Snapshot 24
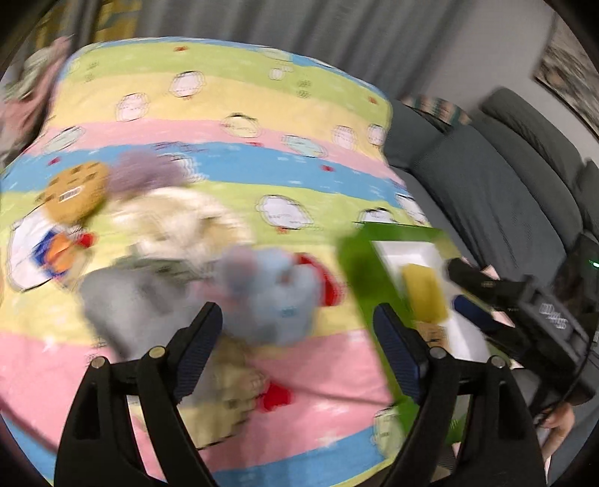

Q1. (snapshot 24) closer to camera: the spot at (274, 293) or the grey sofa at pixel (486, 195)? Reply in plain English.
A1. Looks like the spot at (274, 293).

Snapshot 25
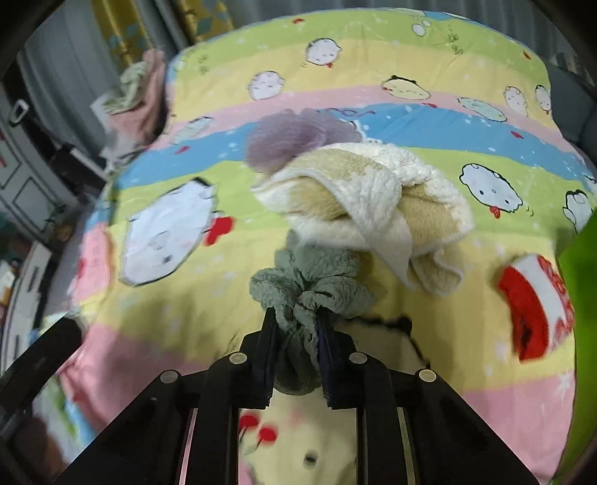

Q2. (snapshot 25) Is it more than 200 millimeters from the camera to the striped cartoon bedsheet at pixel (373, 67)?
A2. Yes.

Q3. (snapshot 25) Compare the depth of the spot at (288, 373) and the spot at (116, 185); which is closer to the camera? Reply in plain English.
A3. The spot at (288, 373), by the look of it.

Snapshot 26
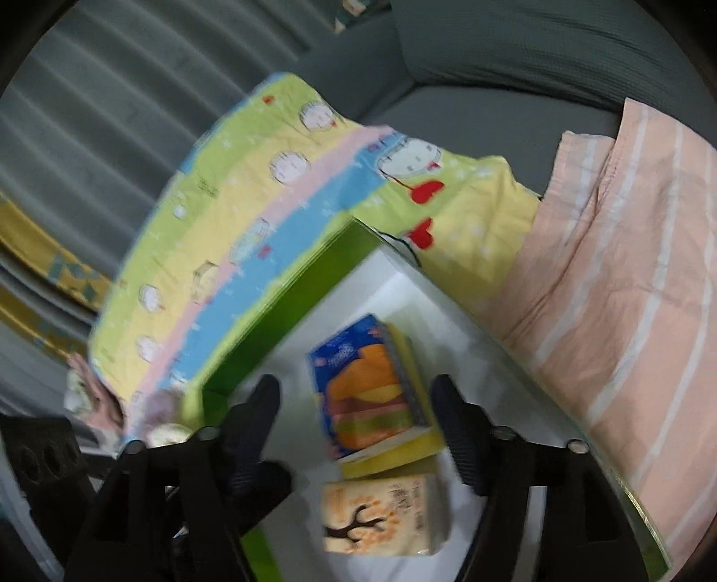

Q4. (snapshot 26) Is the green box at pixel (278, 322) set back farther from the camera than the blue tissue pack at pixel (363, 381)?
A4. Yes.

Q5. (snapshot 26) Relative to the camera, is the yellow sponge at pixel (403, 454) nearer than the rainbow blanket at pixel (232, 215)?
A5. Yes.

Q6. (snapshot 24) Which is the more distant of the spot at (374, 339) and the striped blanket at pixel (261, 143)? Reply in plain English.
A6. The more distant is the striped blanket at pixel (261, 143).

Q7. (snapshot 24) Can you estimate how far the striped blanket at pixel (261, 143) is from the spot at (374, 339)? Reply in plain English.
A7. It comes to 414 millimeters.

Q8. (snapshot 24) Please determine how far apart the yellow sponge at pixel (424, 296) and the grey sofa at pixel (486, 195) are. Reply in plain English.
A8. Around 583 millimeters, point to point.

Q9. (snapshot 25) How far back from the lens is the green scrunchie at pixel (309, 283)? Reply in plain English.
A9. I'd say 127 millimeters.

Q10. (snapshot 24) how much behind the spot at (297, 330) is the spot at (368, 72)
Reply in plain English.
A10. The spot at (368, 72) is farther by 732 millimeters.

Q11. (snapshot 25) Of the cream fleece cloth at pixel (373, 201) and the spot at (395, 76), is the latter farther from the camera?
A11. Yes.

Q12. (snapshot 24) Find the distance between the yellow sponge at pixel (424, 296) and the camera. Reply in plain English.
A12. 288 millimeters from the camera.

